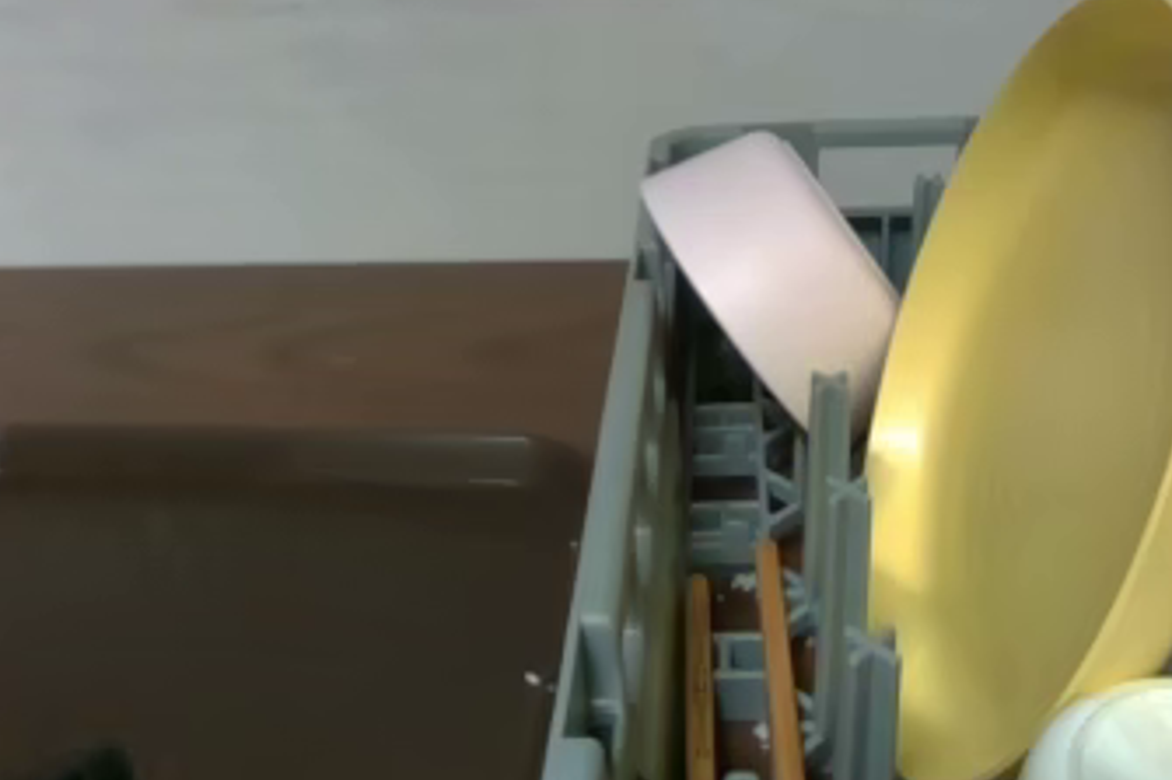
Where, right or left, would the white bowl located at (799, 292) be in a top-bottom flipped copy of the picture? right
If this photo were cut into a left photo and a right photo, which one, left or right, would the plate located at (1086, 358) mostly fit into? right
